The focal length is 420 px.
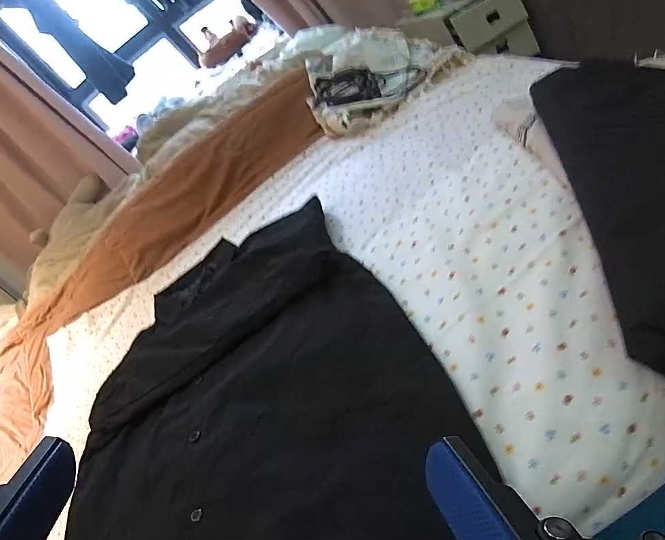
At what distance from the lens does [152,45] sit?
2280 mm

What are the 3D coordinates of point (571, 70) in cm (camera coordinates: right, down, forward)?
(35.9, -30.1, 50.9)

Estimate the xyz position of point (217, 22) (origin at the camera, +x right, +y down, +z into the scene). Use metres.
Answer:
(-0.619, -1.558, 2.263)

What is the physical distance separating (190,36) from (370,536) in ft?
9.002

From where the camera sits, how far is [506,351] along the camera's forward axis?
37.5cm

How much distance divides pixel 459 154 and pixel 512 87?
0.737 ft

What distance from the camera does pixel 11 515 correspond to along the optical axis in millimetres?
58

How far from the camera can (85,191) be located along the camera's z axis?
175.4 cm

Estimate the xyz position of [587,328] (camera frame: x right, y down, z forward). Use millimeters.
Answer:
(234, 43, 337)

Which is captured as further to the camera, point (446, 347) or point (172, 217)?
point (172, 217)

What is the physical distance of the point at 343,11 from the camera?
1.643 m

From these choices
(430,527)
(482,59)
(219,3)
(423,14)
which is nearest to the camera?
(430,527)

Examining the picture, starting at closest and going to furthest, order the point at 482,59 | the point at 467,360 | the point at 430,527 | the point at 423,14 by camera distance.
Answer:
the point at 430,527 < the point at 467,360 < the point at 482,59 < the point at 423,14

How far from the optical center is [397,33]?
111.8 centimetres

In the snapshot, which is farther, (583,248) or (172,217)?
(172,217)

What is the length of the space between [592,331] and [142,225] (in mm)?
1107

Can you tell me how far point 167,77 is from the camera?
2397 mm

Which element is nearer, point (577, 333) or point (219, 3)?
point (577, 333)

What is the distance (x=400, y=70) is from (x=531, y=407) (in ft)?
2.840

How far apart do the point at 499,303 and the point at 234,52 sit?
7.721ft

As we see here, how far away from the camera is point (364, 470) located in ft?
1.157

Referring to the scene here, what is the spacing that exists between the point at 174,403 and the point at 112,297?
0.671 meters

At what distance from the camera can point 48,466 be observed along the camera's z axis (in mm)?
77
